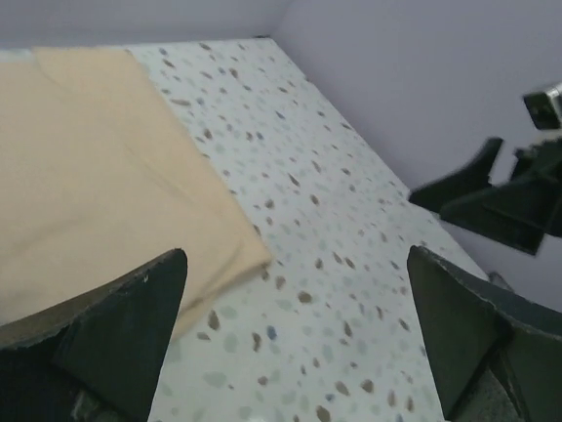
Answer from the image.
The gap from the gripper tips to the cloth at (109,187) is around 12 inches.
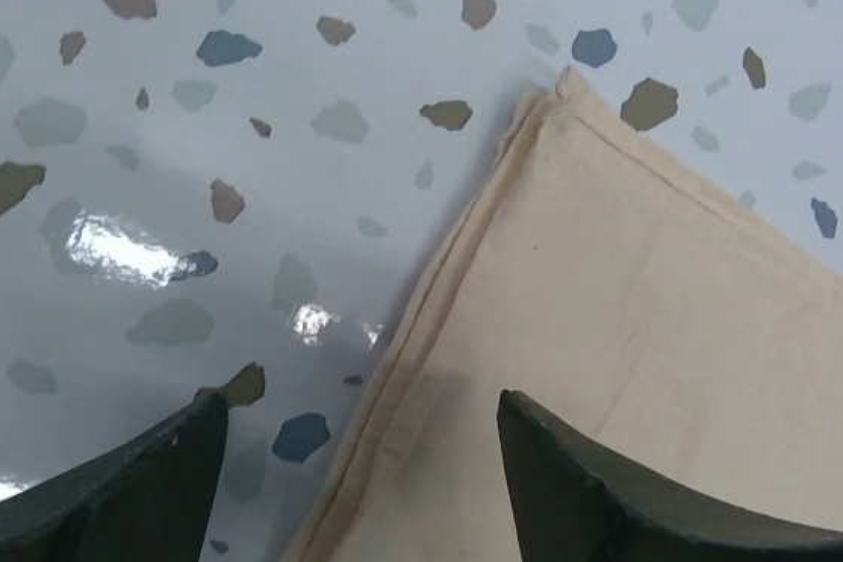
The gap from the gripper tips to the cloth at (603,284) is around 3 inches.
